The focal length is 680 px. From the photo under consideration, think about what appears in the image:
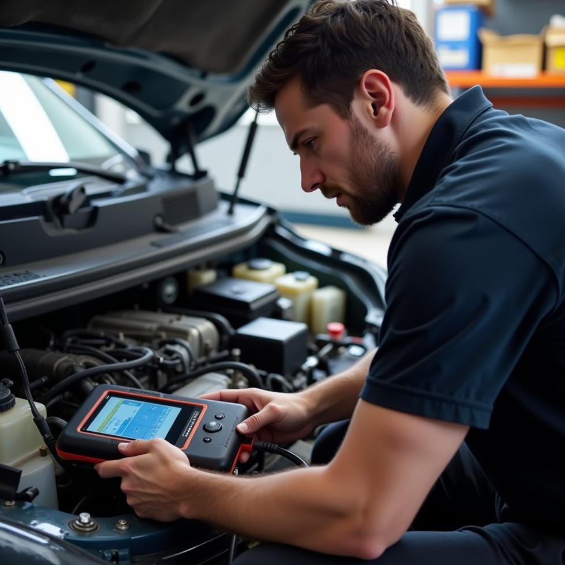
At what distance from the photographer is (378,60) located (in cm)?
111

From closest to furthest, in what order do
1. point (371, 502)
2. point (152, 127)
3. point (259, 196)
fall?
point (371, 502) → point (152, 127) → point (259, 196)

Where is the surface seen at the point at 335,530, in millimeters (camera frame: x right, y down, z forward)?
(69, 323, 882)

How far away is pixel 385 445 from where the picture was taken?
84 centimetres

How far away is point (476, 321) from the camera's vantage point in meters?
0.83

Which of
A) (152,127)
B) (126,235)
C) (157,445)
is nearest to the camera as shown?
(157,445)

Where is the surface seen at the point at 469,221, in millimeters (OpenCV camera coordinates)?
(239, -78, 867)

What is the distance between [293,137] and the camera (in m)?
1.17

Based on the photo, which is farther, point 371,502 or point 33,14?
point 33,14

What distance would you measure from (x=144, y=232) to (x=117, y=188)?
15 centimetres

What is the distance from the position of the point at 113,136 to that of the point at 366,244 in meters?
3.22

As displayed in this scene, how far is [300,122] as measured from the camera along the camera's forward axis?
114 cm

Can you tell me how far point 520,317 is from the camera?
87 centimetres

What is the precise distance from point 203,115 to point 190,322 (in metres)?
0.83

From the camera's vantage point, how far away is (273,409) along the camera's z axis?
4.09 feet

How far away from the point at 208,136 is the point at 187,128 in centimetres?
10

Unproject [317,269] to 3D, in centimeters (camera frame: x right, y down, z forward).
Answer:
(12, -4, 226)

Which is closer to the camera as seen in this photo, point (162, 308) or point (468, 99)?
point (468, 99)

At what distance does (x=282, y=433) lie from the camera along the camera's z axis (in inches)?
51.2

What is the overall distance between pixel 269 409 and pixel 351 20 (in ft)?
2.28

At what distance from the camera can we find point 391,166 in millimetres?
1124

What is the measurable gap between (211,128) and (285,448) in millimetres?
1201

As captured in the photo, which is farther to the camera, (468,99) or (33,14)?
(33,14)
